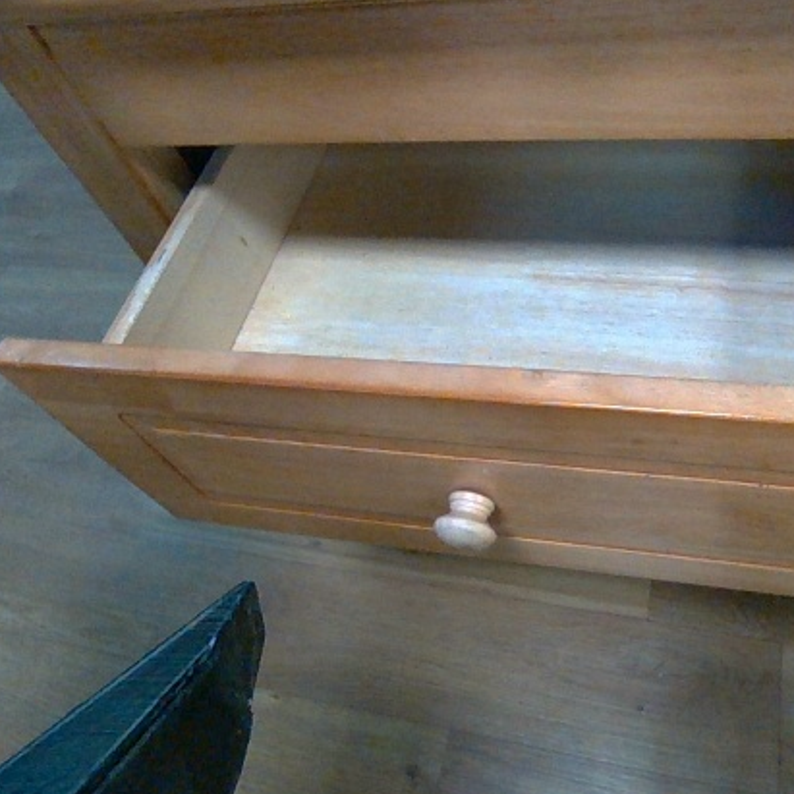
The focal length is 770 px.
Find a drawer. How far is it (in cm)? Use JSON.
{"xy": [518, 393], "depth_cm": 24.5}
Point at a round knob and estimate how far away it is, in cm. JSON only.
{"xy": [464, 518], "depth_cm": 29.8}
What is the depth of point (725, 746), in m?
0.555
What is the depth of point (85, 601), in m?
0.712
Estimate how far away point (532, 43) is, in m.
0.261
